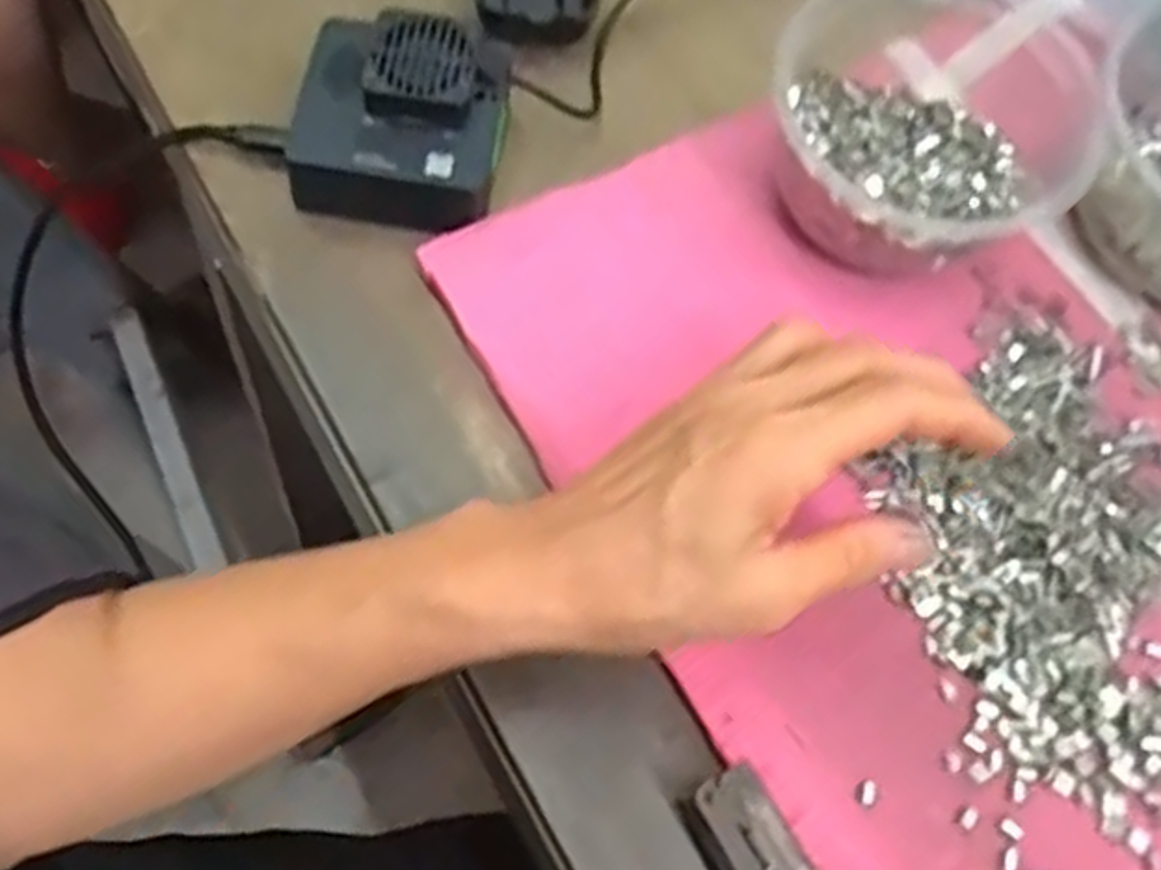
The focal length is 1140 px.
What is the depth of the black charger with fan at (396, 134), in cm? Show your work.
Edge pixels: (289, 124), (507, 123)
Physical size ≈ 8.4 cm
Size in the image = √((507 - 289)² + (124 - 123)²) = 218 px
Depth = focal length × physical size / size in the image = 1140 × 8.4 / 218 = 43.9 cm
